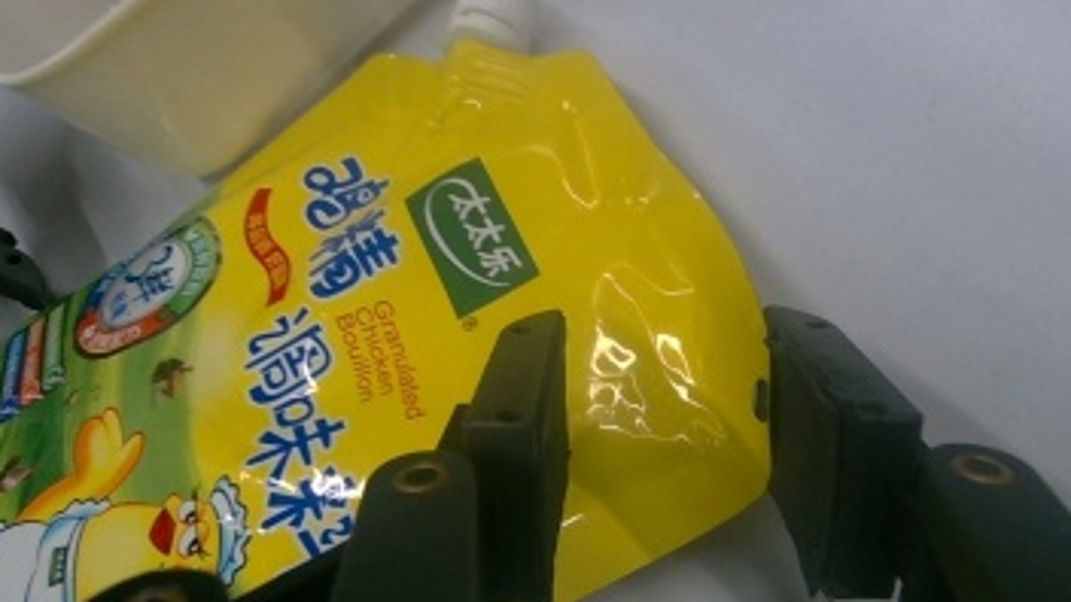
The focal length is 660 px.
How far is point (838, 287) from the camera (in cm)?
12.5
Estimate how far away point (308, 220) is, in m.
0.157
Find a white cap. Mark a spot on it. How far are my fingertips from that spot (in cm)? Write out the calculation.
Where the fingertips would meet: pixel (659, 367), depth ≈ 11.2 cm
White cap: pixel (497, 4), depth ≈ 15.8 cm
Forward = object depth − fingertip depth = 15.8 − 11.2 = 4.6 cm
Right of the fingertips ≈ -3.5 cm
Down from the fingertips ≈ -8.4 cm
Distance = √(forward² + right² + down²) = √(4.6² + (-3.5)² + (-8.4)²) = 10.2 cm
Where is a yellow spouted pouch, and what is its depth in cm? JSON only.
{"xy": [467, 202], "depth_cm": 14.3}
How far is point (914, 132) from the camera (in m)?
0.133
